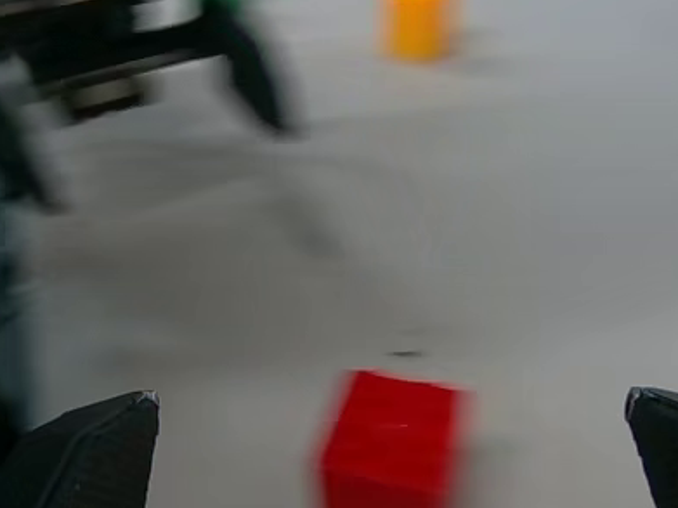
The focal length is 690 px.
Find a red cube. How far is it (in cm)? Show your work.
Pixel: (387, 465)
Endpoints: (318, 456), (451, 482)
Apparent size = sqrt((451 - 318)^2 + (482 - 456)^2) = 136 px
Actual size: about 2.9 cm
Depth = focal length * actual size / apparent size = 690 * 2.9 / 136 = 14.7 cm
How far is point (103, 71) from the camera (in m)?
0.247
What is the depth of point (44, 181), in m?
0.195
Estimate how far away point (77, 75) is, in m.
0.242
